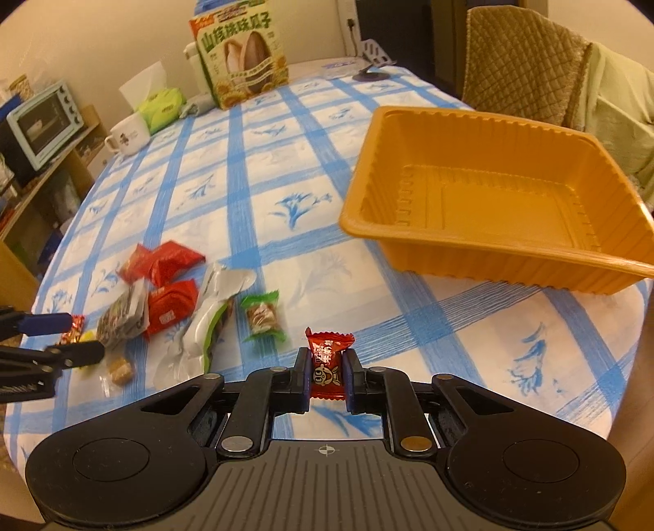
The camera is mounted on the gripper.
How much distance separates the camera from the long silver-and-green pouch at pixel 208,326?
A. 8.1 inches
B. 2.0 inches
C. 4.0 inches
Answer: A
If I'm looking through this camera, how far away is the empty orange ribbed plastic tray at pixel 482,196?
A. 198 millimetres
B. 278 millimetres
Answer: B
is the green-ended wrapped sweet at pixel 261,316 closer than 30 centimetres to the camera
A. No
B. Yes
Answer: B
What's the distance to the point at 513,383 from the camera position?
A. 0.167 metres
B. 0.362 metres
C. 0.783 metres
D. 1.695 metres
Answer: A
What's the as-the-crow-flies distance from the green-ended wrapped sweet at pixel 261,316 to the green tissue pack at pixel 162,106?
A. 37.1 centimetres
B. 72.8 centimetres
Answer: B
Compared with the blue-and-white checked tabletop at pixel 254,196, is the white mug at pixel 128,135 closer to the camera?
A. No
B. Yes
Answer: A
